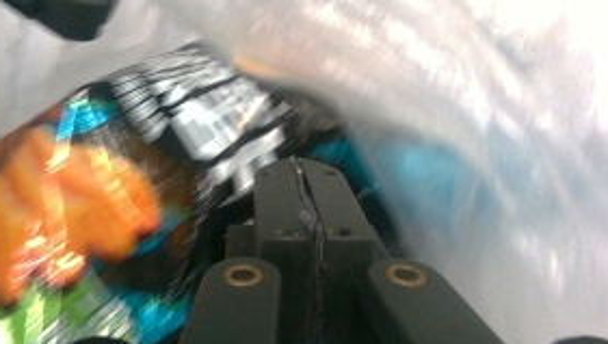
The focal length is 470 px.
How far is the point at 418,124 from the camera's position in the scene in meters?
0.220

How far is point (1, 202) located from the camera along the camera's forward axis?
0.450 ft

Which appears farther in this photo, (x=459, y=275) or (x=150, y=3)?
(x=150, y=3)

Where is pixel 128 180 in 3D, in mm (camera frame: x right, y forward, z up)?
(-53, 138, -3)

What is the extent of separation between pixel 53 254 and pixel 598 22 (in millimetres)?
251

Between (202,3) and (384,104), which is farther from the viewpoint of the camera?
(202,3)

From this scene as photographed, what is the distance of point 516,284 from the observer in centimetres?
19.5

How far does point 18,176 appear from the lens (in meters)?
0.140

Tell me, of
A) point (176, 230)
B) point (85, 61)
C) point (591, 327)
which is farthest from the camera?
point (85, 61)

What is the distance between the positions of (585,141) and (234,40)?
17.7 centimetres

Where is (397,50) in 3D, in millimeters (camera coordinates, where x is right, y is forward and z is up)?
(46, 243, 61)

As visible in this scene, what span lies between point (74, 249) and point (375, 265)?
0.312 ft

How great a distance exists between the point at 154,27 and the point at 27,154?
0.531ft

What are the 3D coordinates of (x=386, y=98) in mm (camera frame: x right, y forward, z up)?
(38, 227, 35)

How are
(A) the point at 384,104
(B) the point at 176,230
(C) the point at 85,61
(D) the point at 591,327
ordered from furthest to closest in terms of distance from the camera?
(C) the point at 85,61 → (A) the point at 384,104 → (D) the point at 591,327 → (B) the point at 176,230

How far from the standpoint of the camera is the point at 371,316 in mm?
72

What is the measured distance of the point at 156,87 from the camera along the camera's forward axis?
15.1 cm

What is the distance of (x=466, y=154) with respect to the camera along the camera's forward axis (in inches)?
8.39

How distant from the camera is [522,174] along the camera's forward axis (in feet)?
0.687

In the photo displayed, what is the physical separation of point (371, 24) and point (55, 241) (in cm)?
19.2

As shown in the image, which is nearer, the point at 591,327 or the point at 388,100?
the point at 591,327

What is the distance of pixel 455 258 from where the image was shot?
0.197m

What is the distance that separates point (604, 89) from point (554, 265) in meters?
0.082
